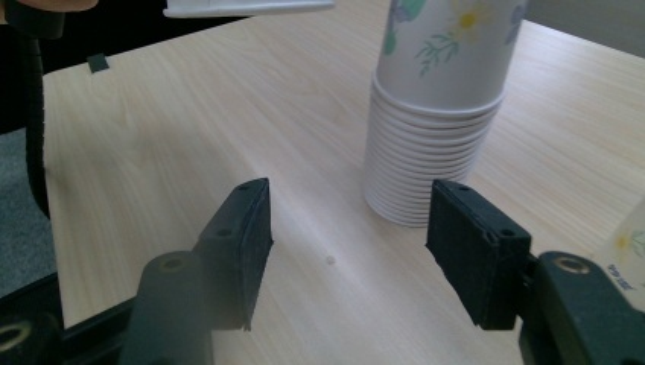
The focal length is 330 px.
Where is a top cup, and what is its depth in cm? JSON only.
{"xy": [449, 40], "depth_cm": 14.0}
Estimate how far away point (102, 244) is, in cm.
23.0
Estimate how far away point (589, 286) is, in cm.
6.1
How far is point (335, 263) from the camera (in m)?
0.214
